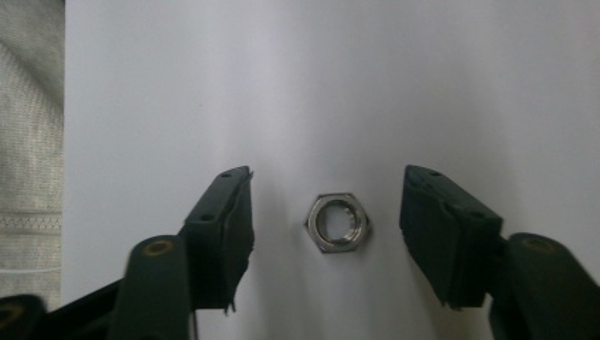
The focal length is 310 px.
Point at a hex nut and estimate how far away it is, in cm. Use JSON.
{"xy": [343, 244], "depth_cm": 11.4}
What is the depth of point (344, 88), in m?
0.13
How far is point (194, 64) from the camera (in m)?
0.13
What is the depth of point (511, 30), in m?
0.13
